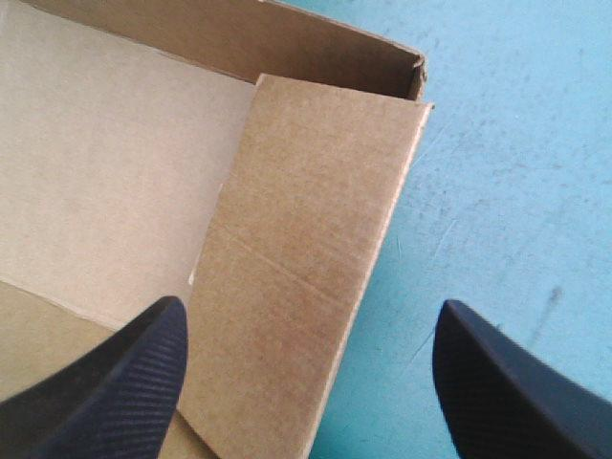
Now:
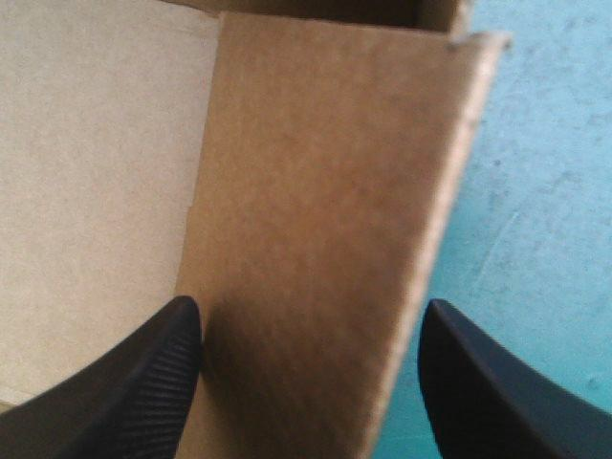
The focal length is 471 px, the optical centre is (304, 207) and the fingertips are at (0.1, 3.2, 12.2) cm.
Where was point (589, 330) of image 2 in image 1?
[495, 293]
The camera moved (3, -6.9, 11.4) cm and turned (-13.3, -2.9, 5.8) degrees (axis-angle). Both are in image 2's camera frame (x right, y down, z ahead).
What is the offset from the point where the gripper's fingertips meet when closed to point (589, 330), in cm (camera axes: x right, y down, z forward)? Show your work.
In image 1: (495, 293)
Lens distortion: small
With the camera's turn undone = (495, 293) rotated by (13.3, 2.9, -5.8) degrees = (524, 162)
Shift in y = 162 − 330 = -168 px
Pixels from centre = 162 − 207 = -45 px
Depth = (focal length × move down − pixels from centre × move ahead) ÷ shift = (471 × (-6.9) − (-45) × 11.4) ÷ (-168) = (-3249.9 − (-513)) ÷ (-168) = -2736.9 ÷ (-168) = 16.3 cm
Right of the camera ≈ 9.7 cm
Down from the camera ≈ 4.2 cm
From the fingertips = (right, down, depth) − fingertips = (9.7, 4.2, 16.3) − (0.1, 3.2, 12.2) = (9.6, 1.0, 4.1) cm
Between the fingers? no
